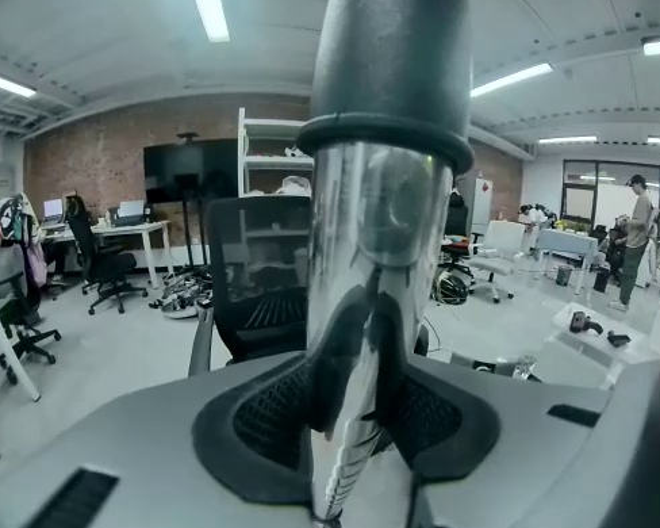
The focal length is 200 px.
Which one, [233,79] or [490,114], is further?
[490,114]

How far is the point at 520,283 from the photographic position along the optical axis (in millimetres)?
2435

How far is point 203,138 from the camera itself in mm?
2409

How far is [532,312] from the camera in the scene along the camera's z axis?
171.3cm

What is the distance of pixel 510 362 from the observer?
2.025 feet

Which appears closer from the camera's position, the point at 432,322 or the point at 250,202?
the point at 250,202

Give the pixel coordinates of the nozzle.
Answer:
(392,46)

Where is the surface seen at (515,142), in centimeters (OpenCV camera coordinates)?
(487.9, -317.0, 367.8)

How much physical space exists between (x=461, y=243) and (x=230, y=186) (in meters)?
3.186

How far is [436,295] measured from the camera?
2043 mm

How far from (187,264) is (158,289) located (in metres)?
0.671

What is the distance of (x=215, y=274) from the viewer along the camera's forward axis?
0.613 metres

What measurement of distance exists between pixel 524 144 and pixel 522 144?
39mm

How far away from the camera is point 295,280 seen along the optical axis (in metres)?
0.731

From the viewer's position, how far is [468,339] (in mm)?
1447

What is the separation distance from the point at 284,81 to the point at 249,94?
56.7cm

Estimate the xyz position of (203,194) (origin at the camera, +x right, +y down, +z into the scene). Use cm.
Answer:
(-161.2, -86.3, 231.6)

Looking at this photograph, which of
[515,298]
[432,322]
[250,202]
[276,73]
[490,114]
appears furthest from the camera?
[490,114]

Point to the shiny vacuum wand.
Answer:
(365, 234)
